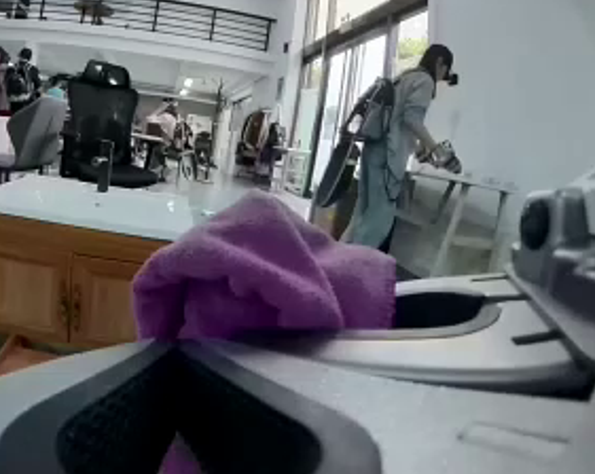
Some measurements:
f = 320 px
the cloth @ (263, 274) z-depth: 107 mm.
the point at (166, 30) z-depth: 5022 mm.
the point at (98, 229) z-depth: 660 mm.
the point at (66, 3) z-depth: 4062 mm.
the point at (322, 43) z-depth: 4748 mm.
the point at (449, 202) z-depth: 2124 mm.
